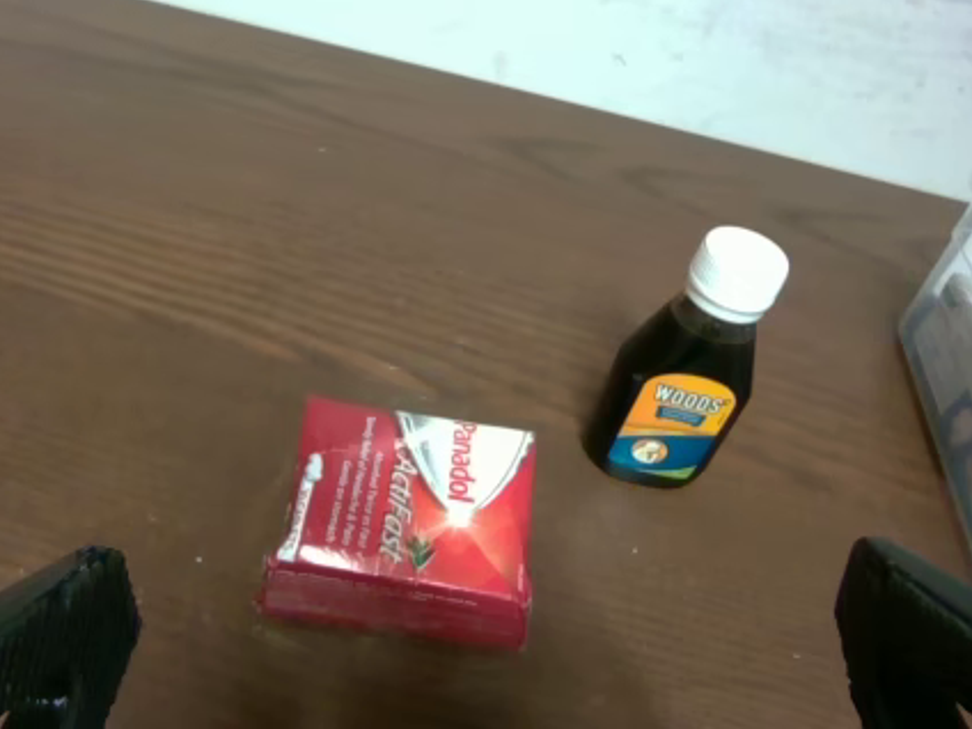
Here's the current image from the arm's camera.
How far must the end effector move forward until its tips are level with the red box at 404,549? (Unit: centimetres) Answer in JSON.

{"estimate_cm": 10.7}

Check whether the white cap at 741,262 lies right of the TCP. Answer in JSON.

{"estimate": true}

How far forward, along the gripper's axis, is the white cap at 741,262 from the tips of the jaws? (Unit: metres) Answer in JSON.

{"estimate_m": 0.163}

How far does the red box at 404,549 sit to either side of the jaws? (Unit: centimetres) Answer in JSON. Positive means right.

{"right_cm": -2.0}

